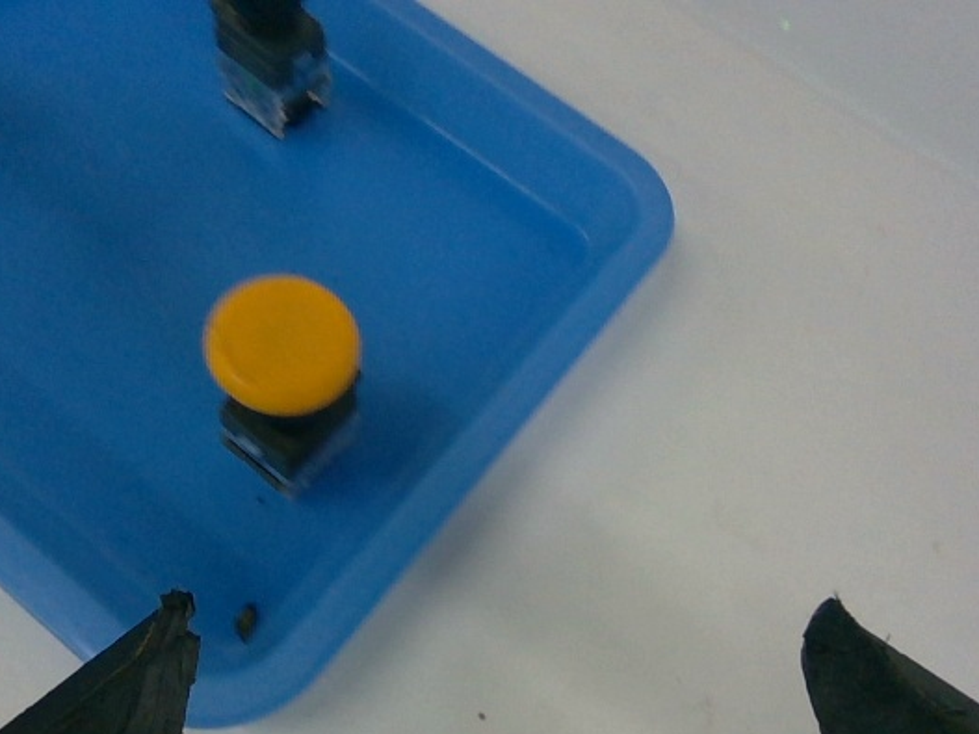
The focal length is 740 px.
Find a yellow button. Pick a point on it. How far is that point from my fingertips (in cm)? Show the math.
Where the fingertips would meet: at (500, 627), depth ~ 10.1 cm
Yellow button: at (281, 335), depth ~ 18.7 cm
Forward = object depth - fingertip depth = 18.7 - 10.1 = 8.6 cm
Right of the fingertips ~ -4.8 cm
Down from the fingertips ~ -5.4 cm
Straight-line distance = sqrt(forward**2 + right**2 + down**2) = sqrt(8.6**2 + (-4.8)**2 + (-5.4)**2) = 11.2 cm
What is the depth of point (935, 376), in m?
0.31
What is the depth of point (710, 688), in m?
0.25
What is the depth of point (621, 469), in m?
0.27
